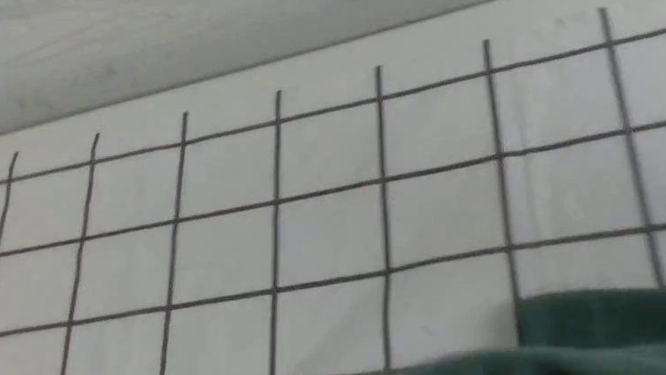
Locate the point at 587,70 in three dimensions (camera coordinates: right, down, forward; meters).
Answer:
(0.101, -0.046, 0.315)

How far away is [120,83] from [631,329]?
28.3 cm

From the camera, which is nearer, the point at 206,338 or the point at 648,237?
the point at 648,237

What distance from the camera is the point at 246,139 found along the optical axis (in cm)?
37.2

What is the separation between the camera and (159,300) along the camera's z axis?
13.68 inches

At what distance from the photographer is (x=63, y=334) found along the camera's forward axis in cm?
36.0

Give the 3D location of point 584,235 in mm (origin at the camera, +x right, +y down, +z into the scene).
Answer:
(91, 17, 283)

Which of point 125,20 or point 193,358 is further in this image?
point 125,20

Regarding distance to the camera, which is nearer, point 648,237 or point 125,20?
point 648,237

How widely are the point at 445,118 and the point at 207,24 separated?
0.129 metres

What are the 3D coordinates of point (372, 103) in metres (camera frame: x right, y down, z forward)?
(0.017, -0.036, 0.353)

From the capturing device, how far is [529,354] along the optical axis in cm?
26.0

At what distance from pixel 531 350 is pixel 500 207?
0.062 metres

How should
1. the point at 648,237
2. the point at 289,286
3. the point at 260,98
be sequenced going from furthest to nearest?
the point at 260,98
the point at 289,286
the point at 648,237

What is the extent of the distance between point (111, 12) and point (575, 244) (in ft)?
0.790

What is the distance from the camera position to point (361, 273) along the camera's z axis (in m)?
0.313

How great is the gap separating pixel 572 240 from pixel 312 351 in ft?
0.348

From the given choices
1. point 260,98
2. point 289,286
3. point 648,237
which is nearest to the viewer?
point 648,237

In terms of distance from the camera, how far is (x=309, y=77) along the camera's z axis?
0.376 metres

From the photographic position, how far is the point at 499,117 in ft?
1.058

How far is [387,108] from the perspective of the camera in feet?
1.142

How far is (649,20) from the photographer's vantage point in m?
0.312

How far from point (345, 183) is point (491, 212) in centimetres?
6.6
